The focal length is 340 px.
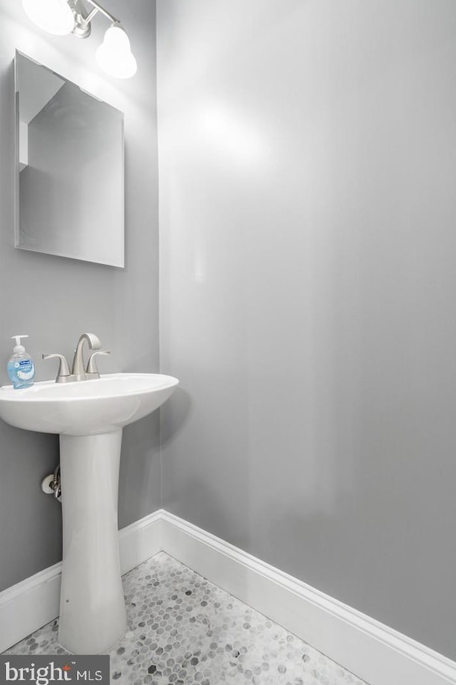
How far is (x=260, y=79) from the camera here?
115 cm

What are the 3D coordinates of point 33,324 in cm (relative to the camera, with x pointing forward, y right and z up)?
(110, -62, 6)

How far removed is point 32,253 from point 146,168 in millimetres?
631

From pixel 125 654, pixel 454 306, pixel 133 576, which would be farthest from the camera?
pixel 133 576

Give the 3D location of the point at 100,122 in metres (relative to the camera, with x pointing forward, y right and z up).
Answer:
(1.26, -0.46, 0.80)

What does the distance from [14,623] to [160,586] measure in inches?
18.4

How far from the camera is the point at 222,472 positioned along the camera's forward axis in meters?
1.28

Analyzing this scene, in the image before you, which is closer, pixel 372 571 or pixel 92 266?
pixel 372 571

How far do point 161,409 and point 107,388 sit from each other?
1.30 feet

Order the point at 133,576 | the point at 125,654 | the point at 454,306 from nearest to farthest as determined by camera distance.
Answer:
the point at 454,306
the point at 125,654
the point at 133,576

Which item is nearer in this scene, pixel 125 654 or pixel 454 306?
pixel 454 306

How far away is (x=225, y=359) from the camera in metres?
1.26

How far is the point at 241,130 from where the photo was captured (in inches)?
46.8

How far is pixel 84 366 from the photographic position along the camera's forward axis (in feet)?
3.97

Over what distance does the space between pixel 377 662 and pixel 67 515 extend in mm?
952

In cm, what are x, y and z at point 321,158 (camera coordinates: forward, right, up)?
(101, 27, 54)

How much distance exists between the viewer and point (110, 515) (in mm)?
1056

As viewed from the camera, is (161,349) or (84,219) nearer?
(84,219)

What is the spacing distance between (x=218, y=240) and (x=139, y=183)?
46 centimetres

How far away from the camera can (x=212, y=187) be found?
128 centimetres

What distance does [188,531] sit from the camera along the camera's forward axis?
1391mm

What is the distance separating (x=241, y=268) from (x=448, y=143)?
2.15 feet

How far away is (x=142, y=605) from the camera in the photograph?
3.93ft
